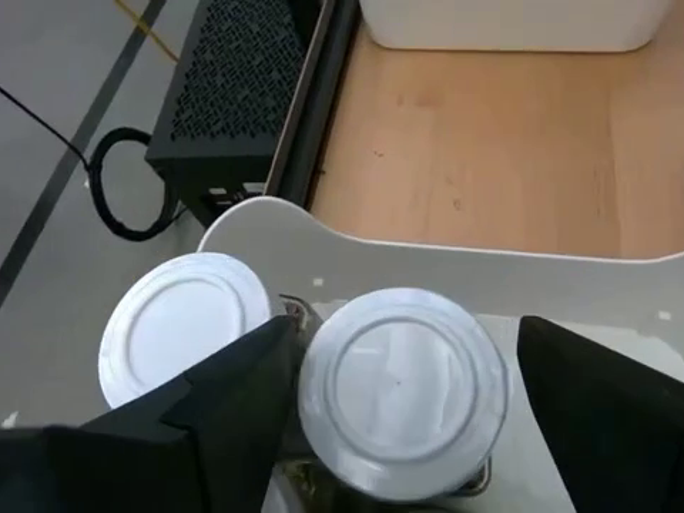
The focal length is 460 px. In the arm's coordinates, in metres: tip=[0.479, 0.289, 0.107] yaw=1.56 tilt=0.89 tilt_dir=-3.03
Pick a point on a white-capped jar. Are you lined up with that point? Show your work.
White-capped jar: pixel (402, 374)
Spot straight below the gripper: (409, 341)
Error right in the image: about -0.001 m
Error up in the image: about -0.013 m
Image right, in the arm's axes = (cos(yaw), sin(yaw)) = (cos(1.56), sin(1.56)) = (0.011, 1.000)
Image up, in the arm's axes = (-sin(yaw), cos(yaw)) = (-1.000, 0.011)
Move = error right * image right + error up * image up = -0.001 * (0.011, 1.000) + (-0.013) * (-1.000, 0.011) = (0.013, -0.001) m
Target = tip + move = (0.479, 0.289) + (0.013, -0.001) = (0.492, 0.288) m
Distance to move = sqrt(0.013^2 + (-0.001)^2) = 0.013 m
Lined up (within 0.02 m)? 0.013 < 0.02, so yes
